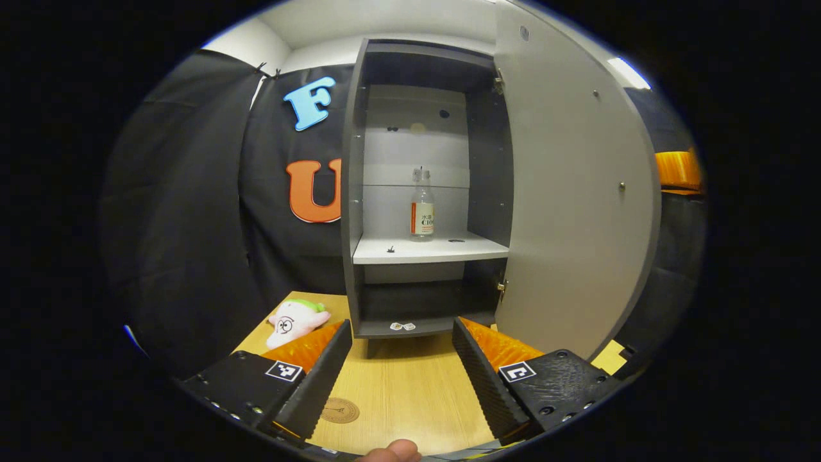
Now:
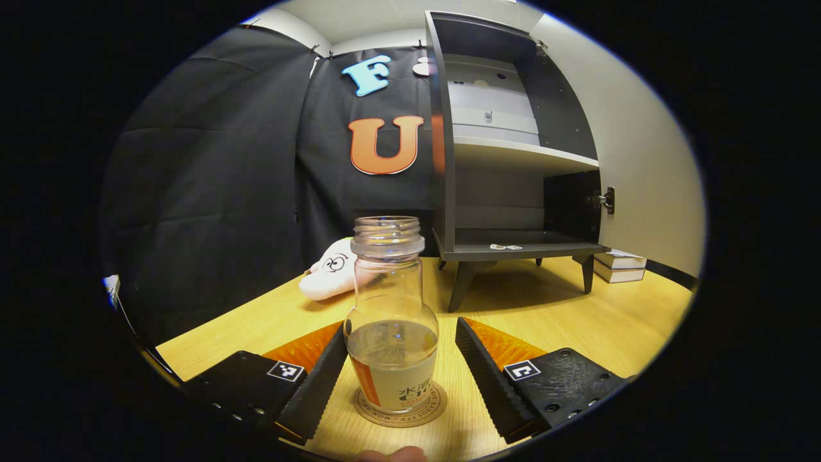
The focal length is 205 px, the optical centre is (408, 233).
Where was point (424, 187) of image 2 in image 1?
hidden
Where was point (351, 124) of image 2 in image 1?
[289, 167]
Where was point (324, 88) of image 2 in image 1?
[265, 118]
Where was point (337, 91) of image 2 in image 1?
[277, 123]
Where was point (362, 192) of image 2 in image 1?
[303, 239]
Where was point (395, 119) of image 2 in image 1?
[331, 162]
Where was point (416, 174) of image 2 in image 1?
hidden
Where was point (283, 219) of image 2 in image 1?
[238, 263]
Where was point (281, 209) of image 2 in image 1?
[235, 255]
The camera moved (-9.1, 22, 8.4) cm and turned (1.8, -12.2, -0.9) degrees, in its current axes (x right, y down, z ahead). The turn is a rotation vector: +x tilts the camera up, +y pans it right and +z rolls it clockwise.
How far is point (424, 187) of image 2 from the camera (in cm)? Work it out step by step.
Match in image 1: hidden, so can't triangulate
Depth ≈ 72.0 cm
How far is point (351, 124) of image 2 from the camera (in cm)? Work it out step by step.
Match in image 1: (289, 167)
Lens distortion: too large to triangulate
Depth ≈ 70.9 cm
